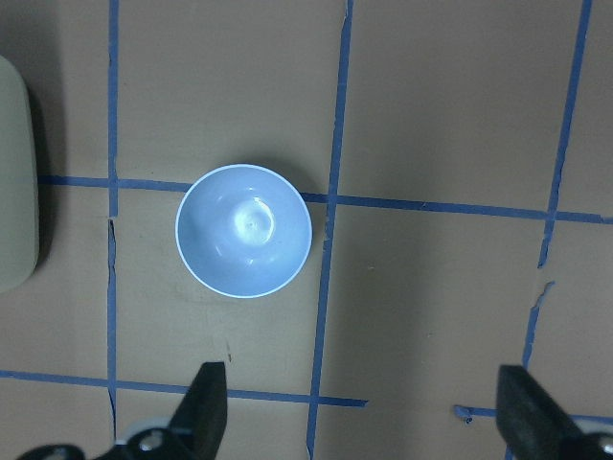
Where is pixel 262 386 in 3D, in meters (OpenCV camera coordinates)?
(-0.054, 0.182, 0.523)

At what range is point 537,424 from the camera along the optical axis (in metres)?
0.117

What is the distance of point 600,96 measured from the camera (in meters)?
0.458

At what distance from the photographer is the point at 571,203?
1.568 ft

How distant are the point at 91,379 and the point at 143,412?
0.239ft

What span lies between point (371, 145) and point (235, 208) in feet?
0.525

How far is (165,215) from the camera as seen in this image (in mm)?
492

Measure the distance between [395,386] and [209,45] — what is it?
42.9cm

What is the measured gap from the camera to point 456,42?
0.453 meters

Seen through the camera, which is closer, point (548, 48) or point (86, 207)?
point (548, 48)

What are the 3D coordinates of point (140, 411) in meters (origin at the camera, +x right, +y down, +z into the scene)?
(-0.202, 0.216, 0.532)

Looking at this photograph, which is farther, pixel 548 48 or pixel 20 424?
pixel 20 424

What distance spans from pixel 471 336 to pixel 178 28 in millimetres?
461

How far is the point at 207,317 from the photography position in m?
0.511

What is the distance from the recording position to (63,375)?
526 mm

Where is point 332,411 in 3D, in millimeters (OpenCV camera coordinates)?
(28, 213, 526)

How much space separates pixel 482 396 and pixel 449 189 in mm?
247

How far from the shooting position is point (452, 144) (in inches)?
18.51

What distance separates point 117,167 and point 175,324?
18.8 cm

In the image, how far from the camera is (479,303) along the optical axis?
1.638 ft

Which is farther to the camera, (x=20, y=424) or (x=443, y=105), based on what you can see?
(x=20, y=424)
